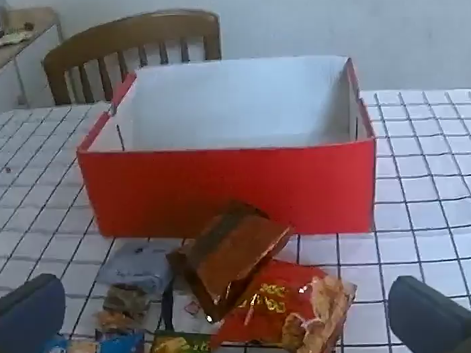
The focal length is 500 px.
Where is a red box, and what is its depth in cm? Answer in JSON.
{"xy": [226, 115], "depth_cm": 65.2}
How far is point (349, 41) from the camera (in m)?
1.37
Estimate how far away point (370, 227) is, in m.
0.48
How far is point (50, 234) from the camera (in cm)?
53.2
